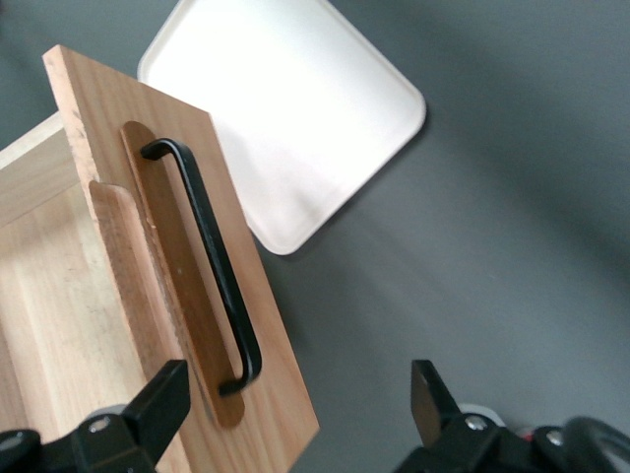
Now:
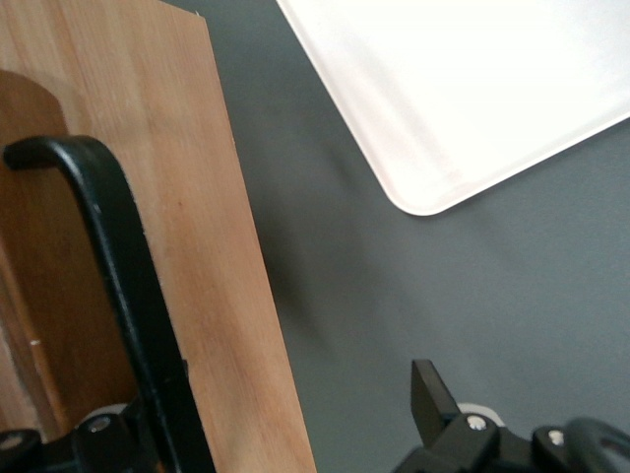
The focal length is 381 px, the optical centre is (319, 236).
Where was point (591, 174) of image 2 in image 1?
[370, 210]
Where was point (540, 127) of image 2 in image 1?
[337, 189]
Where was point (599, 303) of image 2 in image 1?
[400, 288]
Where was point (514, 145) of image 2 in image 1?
[327, 201]
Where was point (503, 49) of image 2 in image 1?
[308, 151]
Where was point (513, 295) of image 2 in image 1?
[353, 296]
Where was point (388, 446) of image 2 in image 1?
[307, 449]
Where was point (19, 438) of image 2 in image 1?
on the gripper
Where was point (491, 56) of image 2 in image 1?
[303, 156]
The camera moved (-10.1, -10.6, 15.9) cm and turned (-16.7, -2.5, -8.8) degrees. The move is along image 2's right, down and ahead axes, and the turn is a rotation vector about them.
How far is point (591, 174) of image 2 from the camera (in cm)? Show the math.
Match in image 1: (370, 210)
Lens distortion: small
With the camera's turn undone = (370, 210) rotated by (16.7, 2.5, 8.8) degrees = (403, 103)
Disparity in x = 403 - 591 = -188 px
Pixels from centre = 403 - 319 = 84 px
Depth = (focal length * move right - pixels from centre * move ahead) / disparity = (381 * (-10.1) - 84 * 15.9) / (-188) = (-3848.1 - 1335.6) / (-188) = -5183.7 / (-188) = 27.6 cm
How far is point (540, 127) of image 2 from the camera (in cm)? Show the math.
Match in image 1: (337, 189)
Lens distortion: small
With the camera's turn undone = (337, 189) rotated by (16.7, 2.5, 8.8) degrees = (373, 74)
Disparity in x = 373 - 540 = -167 px
Pixels from centre = 373 - 319 = 54 px
Depth = (focal length * move right - pixels from centre * move ahead) / disparity = (381 * (-10.1) - 54 * 15.9) / (-167) = (-3848.1 - 858.6) / (-167) = -4706.7 / (-167) = 28.2 cm
